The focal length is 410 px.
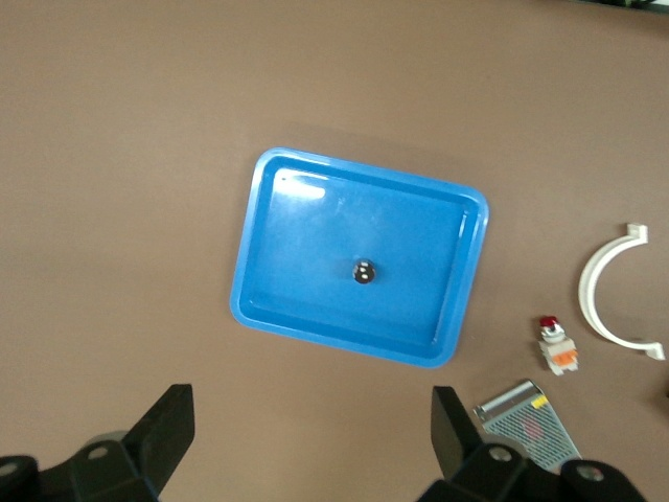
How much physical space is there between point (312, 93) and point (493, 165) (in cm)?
28.3

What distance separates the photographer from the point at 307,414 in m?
0.63

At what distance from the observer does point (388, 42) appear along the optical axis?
57.4cm

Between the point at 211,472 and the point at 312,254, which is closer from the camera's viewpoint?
the point at 312,254

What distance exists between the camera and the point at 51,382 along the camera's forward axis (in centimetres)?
64.7

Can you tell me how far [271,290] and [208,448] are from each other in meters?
0.28

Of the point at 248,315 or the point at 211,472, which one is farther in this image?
the point at 211,472

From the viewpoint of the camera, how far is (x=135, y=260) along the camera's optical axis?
0.62 meters

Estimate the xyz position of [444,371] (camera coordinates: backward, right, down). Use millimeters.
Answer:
(-617, 163, 177)

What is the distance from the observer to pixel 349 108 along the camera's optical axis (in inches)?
23.05

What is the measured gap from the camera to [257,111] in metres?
0.59

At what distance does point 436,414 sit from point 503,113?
0.54m

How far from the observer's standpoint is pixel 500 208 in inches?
23.21

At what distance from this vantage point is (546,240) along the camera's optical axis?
59.1cm

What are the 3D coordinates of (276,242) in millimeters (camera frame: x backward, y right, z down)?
(-608, -92, -20)

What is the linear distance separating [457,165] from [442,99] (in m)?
0.10

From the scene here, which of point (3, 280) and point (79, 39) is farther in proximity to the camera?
point (3, 280)

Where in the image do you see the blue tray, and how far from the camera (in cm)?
[429, 350], 59.9 cm
